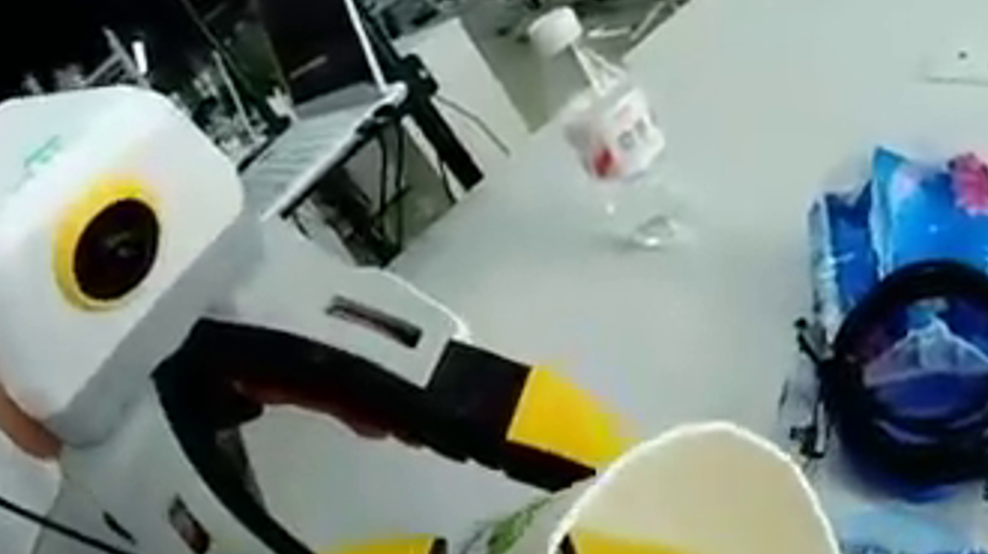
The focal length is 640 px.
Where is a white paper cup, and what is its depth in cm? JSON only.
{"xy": [708, 492], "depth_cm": 11.2}
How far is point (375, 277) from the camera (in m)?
0.165
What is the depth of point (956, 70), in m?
0.373
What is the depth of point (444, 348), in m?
0.152
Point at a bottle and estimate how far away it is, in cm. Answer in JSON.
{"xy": [594, 103], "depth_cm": 38.6}
